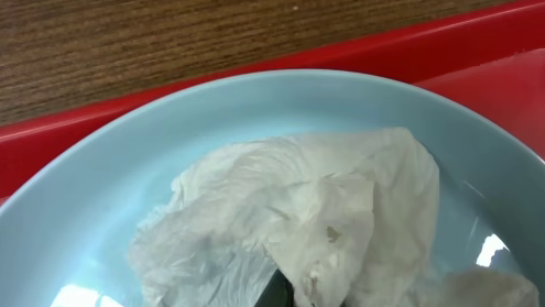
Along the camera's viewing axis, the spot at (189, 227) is ten centimetres out.
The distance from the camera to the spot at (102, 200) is ten centimetres.
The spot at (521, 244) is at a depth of ten centimetres.
